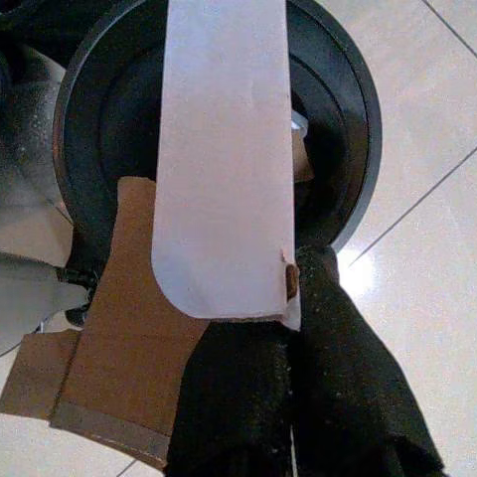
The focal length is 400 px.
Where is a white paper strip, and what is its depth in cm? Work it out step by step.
Pixel: (224, 213)
Edge pixels: (159, 159), (291, 159)
Size in pixels = 291 - 159 = 132 px
Real size ≈ 2.2 cm
Depth = focal length · real size / size in pixels = 400 · 2.2 / 132 = 6.7 cm
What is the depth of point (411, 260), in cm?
54.8
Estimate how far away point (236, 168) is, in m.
0.066
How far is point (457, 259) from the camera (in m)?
0.539
